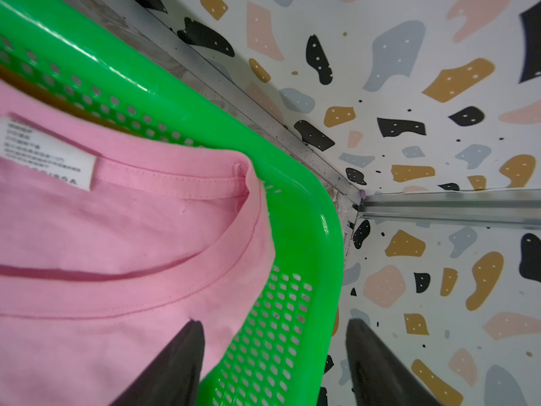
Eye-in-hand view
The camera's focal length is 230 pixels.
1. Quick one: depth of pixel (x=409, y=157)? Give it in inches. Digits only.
10.1
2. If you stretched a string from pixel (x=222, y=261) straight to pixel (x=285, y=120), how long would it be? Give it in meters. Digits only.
0.198
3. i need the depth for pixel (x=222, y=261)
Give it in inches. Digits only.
5.1
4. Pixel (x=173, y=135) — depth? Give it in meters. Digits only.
0.124
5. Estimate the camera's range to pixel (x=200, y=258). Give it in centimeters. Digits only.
12.4
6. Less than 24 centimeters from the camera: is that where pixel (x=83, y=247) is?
Yes
